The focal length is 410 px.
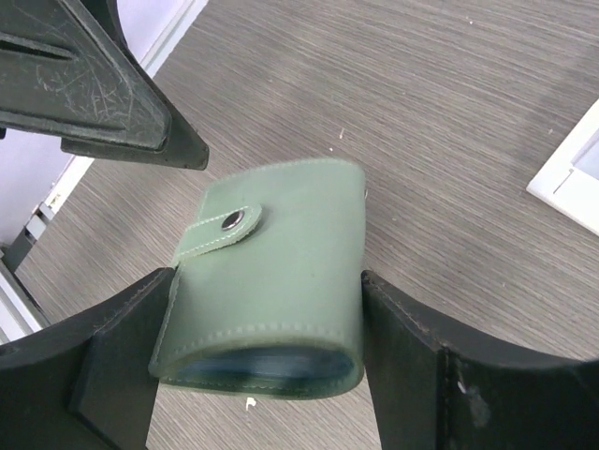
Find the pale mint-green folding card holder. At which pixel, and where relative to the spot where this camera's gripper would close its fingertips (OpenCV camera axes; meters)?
[281, 252], offset (0.008, -0.012, -0.026)

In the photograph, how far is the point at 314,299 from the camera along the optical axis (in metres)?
0.12

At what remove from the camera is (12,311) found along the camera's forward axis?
1.441 ft

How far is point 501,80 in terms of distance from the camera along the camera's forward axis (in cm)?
34.1

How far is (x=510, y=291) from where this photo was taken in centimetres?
30.0

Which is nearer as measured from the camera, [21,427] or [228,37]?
[21,427]

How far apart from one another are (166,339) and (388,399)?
66mm

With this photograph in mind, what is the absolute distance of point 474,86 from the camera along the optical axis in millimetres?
347

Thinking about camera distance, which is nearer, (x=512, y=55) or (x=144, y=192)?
(x=512, y=55)

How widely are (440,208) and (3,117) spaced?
0.29 m

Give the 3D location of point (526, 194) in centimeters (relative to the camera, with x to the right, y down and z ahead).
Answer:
(16.9, -2.3, 31.4)

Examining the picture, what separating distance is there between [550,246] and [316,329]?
0.26 m

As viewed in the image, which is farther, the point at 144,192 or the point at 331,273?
the point at 144,192

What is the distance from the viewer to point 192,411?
0.35 m

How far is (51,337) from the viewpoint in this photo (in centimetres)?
8.1

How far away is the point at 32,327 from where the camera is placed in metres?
0.42

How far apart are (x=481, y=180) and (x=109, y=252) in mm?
363

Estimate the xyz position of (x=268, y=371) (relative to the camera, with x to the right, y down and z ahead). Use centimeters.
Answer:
(-1.0, 4.8, 13.0)
